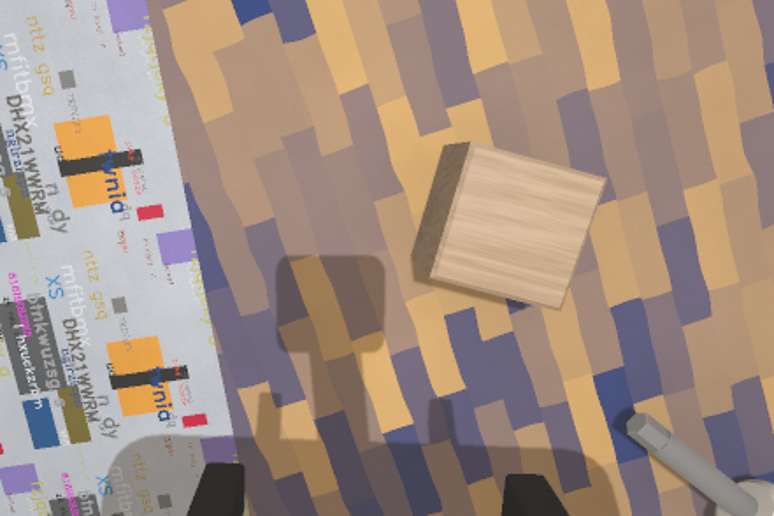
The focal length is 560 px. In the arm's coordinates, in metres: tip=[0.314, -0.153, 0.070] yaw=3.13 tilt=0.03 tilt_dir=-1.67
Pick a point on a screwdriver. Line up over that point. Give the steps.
Screwdriver: at (739, 509)
Spot straight below the gripper: (351, 332)
Offset right in the picture ≈ 0.138 m
Offset up in the picture ≈ -0.054 m
Picture right, in the arm's axes = (cos(yaw), sin(yaw)) = (cos(3.13), sin(3.13)) = (-1.000, 0.012)
Picture up, in the arm's axes = (-sin(yaw), cos(yaw)) = (-0.012, -1.000)
Move = offset right × picture right + offset up × picture up = 0.138 × (-1.000, 0.012) + (-0.054) × (-0.012, -1.000) = (-0.137, 0.056) m
Goal = tip + move = (0.314, -0.153) + (-0.137, 0.056) = (0.177, -0.097) m
Length of the move = √((-0.137)² + 0.056²) = 0.148 m
Lined up to begin with (within 0.02 m)? 0.148 ≥ 0.02, so no
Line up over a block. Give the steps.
Block: at (506, 223)
Spot straight below the gripper: (351, 332)
Offset right in the picture ≈ 0.039 m
Offset up in the picture ≈ 0.045 m
Picture right, in the arm's axes = (cos(yaw), sin(yaw)) = (cos(3.13), sin(3.13)) = (-1.000, 0.012)
Picture up, in the arm's axes = (-sin(yaw), cos(yaw)) = (-0.012, -1.000)
Move = offset right × picture right + offset up × picture up = 0.039 × (-1.000, 0.012) + 0.045 × (-0.012, -1.000) = (-0.040, -0.045) m
Goal = tip + move = (0.314, -0.153) + (-0.040, -0.045) = (0.274, -0.198) m
Length of the move = √((-0.040)² + (-0.045)²) = 0.060 m
Lined up to begin with (within 0.02 m)? 0.060 ≥ 0.02, so no
